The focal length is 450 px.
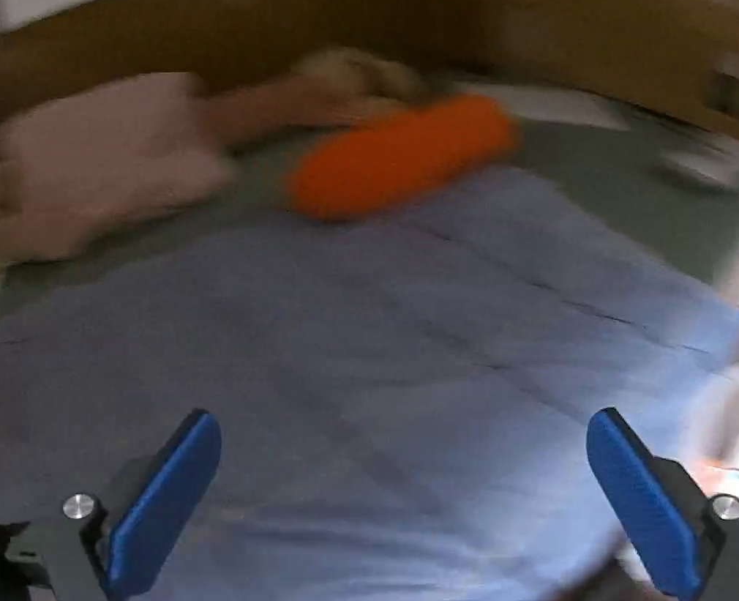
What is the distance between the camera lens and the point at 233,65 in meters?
1.28

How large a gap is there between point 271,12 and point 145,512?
1569 millimetres

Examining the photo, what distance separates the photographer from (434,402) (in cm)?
41.7

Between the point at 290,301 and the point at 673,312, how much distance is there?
19.03 inches

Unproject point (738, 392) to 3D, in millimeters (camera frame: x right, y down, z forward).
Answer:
(325, 85, 295)

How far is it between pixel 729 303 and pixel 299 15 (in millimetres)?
1481

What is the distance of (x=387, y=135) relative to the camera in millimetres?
697

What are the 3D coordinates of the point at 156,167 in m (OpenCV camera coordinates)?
(-0.435, -0.265, 0.816)

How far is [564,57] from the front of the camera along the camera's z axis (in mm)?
1417

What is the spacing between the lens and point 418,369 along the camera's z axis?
452 millimetres

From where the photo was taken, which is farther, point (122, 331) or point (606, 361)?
point (122, 331)

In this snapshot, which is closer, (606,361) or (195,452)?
(195,452)

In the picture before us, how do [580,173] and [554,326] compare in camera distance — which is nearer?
[554,326]

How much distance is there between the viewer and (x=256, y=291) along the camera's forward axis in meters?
0.58

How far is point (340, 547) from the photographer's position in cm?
30.9

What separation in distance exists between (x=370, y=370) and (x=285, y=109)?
900 mm

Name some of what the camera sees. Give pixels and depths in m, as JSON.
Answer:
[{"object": "blue quilt", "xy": [346, 402], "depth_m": 0.428}]

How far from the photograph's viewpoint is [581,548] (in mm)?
281
